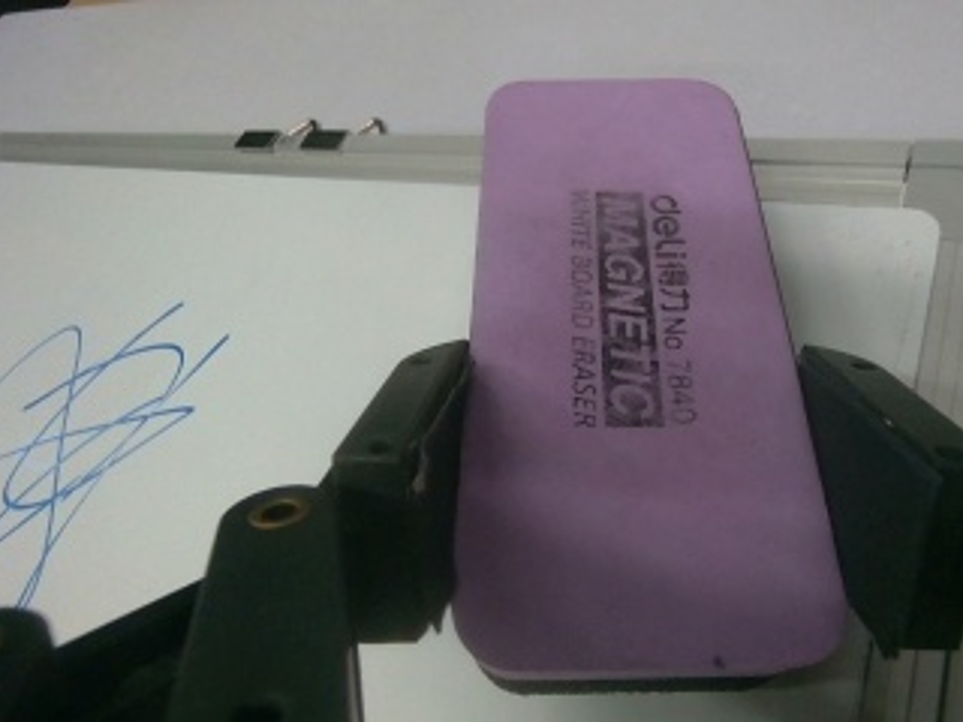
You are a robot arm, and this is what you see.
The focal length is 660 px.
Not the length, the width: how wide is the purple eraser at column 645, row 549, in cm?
4.6 centimeters
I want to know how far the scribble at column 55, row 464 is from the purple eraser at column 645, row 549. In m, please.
I get 0.196 meters.
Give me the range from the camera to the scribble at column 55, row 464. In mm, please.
The scribble at column 55, row 464 sits about 193 millimeters away.
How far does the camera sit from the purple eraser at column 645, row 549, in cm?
Depth: 8.2 centimeters.
